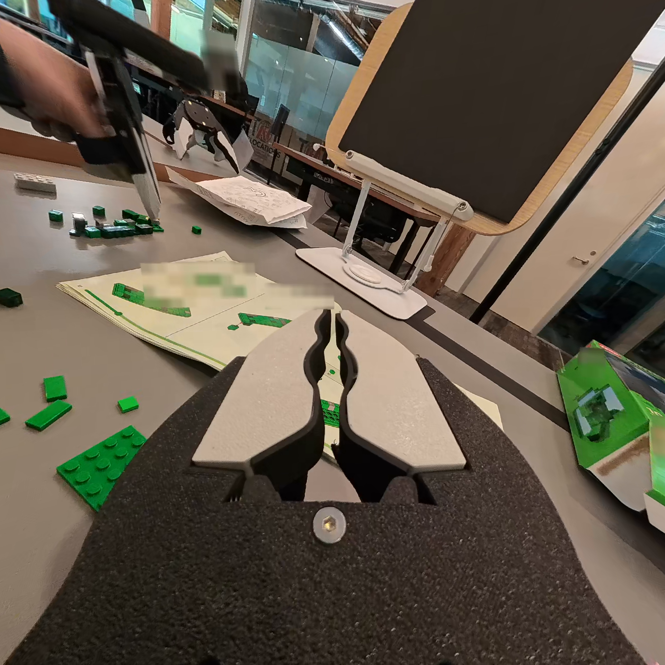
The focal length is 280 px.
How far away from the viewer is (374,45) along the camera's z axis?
42.6 cm

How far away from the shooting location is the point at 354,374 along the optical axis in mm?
88

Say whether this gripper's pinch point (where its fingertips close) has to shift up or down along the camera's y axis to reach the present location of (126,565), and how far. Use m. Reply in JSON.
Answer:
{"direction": "down", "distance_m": 0.049}

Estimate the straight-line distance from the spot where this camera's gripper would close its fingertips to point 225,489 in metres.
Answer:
0.098

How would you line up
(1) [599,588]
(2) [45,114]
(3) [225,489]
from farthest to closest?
(2) [45,114] → (1) [599,588] → (3) [225,489]

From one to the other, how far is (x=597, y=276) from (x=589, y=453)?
366.3cm

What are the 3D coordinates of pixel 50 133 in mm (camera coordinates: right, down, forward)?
(-274, -194, 272)

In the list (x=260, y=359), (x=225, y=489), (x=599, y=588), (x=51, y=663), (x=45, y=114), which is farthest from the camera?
(x=45, y=114)

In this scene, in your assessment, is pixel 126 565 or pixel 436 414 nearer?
pixel 126 565

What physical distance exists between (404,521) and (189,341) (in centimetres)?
20.2

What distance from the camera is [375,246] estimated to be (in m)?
3.982

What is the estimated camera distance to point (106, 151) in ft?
0.911

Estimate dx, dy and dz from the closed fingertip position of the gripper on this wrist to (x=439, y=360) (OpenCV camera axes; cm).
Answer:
(13.6, 4.5, 21.4)

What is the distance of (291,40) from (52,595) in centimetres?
605.4

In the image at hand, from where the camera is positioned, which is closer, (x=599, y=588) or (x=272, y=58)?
(x=599, y=588)

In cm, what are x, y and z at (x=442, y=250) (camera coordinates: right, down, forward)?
(93.4, -69.3, 236.1)

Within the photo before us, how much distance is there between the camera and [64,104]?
0.246 meters

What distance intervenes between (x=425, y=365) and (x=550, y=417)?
360mm

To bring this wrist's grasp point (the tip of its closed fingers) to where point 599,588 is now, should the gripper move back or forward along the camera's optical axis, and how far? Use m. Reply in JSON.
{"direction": "forward", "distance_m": 0.037}

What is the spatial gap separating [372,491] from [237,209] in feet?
1.424

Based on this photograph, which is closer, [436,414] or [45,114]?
[436,414]

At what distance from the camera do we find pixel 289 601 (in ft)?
0.135

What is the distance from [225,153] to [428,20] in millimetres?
487

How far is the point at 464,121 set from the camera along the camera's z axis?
1.224 ft

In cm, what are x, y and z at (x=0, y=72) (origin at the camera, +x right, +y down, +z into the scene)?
(-26.5, -20.7, 22.2)

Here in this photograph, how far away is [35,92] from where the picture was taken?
23.8 cm

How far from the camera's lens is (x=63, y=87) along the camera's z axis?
0.243m
